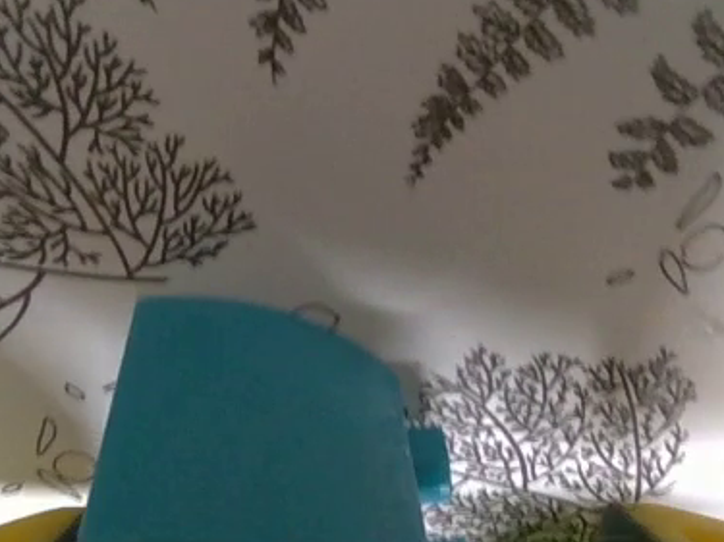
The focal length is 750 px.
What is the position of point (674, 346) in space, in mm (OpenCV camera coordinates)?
(39, 9, 94)

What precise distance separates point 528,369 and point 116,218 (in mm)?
52

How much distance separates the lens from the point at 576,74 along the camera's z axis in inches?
2.83

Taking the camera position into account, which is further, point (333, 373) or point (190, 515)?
point (333, 373)

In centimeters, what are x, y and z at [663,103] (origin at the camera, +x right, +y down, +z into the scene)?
(3.0, -1.7, 7.4)

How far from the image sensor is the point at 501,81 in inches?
2.82

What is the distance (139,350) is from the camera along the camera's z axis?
7.7cm

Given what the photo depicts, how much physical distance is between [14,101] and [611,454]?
87 millimetres

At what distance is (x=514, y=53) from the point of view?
0.07 m

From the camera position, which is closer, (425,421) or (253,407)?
(253,407)

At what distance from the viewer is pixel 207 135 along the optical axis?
7.2 cm

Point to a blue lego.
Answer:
(257, 496)

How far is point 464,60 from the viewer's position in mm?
70

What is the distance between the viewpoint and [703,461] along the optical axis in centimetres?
10.8

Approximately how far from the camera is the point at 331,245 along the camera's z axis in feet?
0.27

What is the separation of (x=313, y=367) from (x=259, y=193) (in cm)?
1.9

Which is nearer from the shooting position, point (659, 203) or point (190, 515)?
point (190, 515)

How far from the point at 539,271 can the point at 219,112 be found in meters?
0.04
